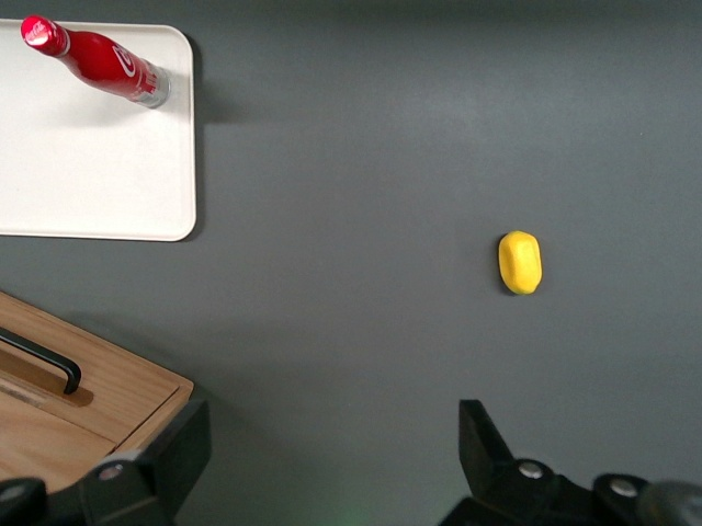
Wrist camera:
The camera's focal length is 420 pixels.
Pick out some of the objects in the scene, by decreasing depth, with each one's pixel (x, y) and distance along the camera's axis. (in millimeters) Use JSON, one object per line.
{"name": "white tray", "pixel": [78, 160], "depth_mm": 549}
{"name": "yellow block", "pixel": [519, 251], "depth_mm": 523}
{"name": "wooden drawer box", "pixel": [122, 400], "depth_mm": 494}
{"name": "red bottle", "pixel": [93, 58], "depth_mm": 397}

